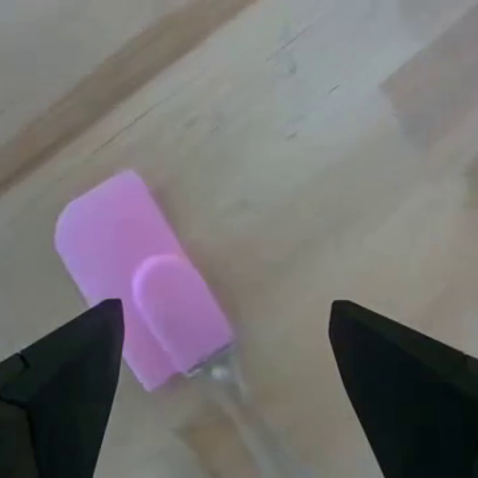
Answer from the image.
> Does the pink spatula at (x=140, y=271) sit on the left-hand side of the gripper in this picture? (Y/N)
Y
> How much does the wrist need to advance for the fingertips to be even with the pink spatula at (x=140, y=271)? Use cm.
1.6cm
